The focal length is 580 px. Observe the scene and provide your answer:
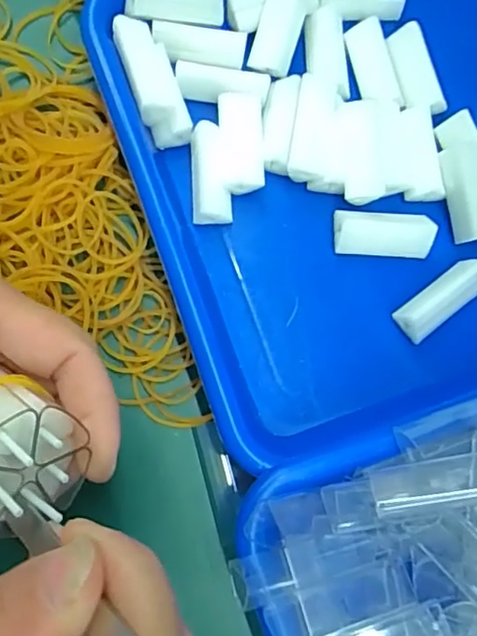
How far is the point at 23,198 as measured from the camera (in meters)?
0.255

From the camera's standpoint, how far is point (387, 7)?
12.17 inches

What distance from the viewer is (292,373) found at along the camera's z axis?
0.878 ft

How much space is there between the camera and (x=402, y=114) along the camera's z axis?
29.3 cm

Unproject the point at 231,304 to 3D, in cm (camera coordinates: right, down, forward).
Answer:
(-0.3, -0.6, 27.1)

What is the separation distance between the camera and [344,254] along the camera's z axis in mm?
278

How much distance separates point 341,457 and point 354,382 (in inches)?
1.82

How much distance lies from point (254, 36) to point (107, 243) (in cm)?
13.0

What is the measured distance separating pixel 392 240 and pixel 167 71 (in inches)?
5.19

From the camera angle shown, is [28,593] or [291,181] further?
[291,181]

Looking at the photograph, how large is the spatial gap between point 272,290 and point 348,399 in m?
0.062

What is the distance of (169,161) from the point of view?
0.281 m

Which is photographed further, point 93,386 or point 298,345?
point 298,345

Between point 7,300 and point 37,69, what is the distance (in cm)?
16.7

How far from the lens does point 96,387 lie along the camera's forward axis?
0.177m

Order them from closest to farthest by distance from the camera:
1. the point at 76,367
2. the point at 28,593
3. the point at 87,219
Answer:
the point at 28,593 < the point at 76,367 < the point at 87,219

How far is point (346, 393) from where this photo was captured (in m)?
0.267

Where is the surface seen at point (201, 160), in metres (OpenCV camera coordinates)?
(-0.017, -0.073, 0.270)

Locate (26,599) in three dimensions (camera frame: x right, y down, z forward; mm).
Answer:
(-42, 56, 110)

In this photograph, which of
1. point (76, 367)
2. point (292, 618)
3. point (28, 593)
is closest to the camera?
point (28, 593)

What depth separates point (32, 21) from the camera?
0.292 meters

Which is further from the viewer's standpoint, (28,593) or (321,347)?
(321,347)

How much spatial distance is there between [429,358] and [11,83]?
0.797 feet
